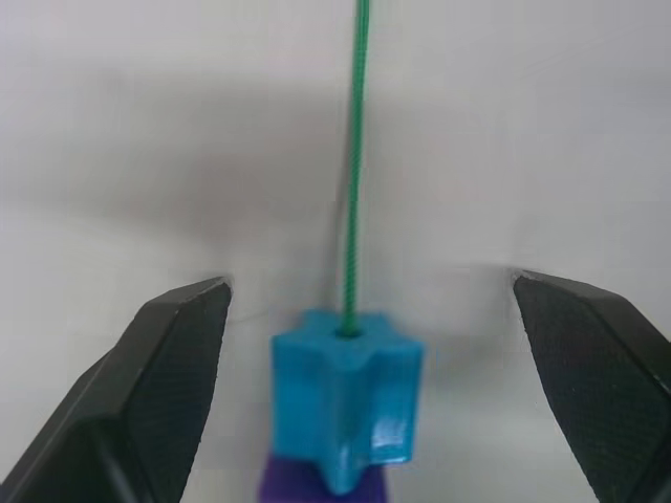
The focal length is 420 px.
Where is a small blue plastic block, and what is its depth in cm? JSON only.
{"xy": [346, 393], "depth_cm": 8.0}
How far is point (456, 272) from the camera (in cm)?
10.1
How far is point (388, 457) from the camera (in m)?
0.09
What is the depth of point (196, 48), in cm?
9.0
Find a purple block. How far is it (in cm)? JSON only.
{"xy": [289, 481], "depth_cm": 8.9}
